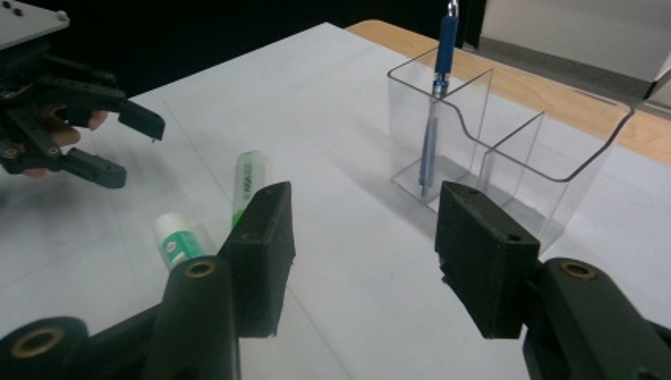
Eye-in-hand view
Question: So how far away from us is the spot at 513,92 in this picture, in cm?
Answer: 22.9

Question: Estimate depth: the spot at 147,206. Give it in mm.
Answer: 317

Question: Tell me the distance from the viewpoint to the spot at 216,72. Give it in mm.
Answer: 498

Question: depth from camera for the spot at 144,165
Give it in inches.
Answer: 14.3

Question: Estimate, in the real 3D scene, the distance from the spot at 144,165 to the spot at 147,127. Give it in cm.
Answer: 6.7

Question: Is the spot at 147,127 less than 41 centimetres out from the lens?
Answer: yes

